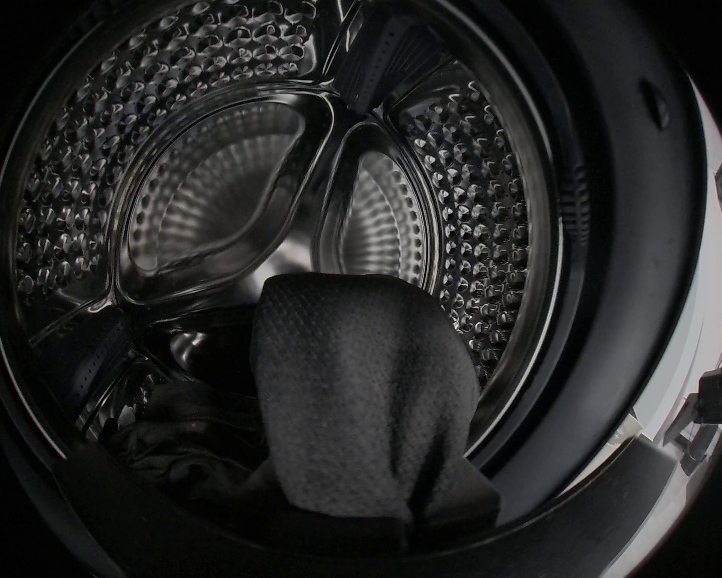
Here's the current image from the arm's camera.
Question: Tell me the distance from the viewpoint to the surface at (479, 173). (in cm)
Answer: Approximately 20.0cm.

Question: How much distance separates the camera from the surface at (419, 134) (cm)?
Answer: Approximately 22.0cm.

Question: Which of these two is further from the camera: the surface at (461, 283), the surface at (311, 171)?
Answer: The surface at (461, 283).

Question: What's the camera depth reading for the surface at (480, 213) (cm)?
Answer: Approximately 23.0cm.

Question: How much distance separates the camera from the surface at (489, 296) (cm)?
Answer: Approximately 24.6cm.

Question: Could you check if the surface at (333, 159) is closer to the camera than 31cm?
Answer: Yes.

